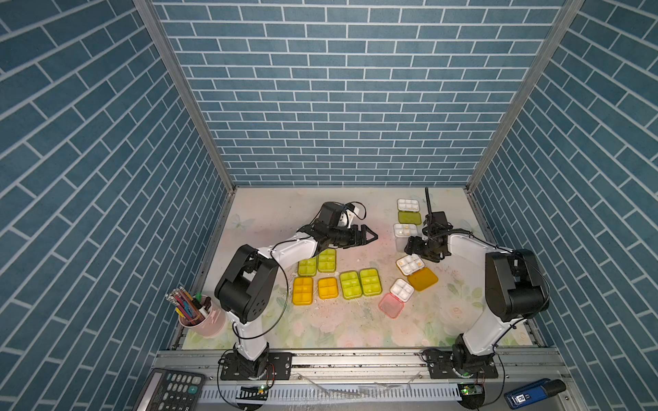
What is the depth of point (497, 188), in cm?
107.9
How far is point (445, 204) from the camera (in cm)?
118.4
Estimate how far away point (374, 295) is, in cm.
89.9
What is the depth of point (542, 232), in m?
0.836
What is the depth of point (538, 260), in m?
0.850
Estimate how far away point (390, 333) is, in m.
0.819
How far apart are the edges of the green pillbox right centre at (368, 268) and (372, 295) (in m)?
0.098
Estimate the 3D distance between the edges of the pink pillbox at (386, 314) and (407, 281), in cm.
14.0
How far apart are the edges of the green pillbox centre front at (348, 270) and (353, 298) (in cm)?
10.3
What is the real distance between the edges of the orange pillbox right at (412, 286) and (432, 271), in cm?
9.5
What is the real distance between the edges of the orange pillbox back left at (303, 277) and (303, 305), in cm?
9.5
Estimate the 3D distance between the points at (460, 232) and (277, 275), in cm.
50.7
